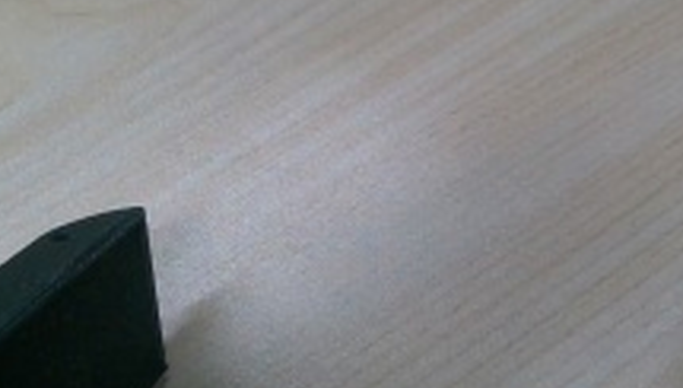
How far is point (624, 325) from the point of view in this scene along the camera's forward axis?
129 mm

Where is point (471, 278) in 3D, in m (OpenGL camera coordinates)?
(0.026, -0.017, -0.136)

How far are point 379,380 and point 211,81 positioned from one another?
0.078 m

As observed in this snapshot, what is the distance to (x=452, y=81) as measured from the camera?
0.157 m

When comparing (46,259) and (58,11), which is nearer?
(46,259)

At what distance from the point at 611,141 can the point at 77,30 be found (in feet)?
0.416

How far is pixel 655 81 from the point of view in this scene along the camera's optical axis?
153mm

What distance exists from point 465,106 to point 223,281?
0.064 metres

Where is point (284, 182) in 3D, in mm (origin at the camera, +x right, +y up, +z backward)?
(-12, 2, -149)

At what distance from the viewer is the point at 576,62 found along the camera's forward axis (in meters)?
0.157

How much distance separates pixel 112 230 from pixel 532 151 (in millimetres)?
91

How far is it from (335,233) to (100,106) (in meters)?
0.062

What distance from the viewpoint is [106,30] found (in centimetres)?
17.1

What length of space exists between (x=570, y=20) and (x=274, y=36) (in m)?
0.071

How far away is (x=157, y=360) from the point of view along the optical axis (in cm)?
12.1

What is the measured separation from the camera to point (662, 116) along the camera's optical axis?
149mm

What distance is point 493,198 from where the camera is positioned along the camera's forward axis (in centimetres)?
14.3

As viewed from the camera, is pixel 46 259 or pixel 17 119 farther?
pixel 17 119

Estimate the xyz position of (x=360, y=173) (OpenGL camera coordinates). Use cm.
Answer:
(0.5, 0.4, -14.8)

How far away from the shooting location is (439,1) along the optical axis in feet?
0.550
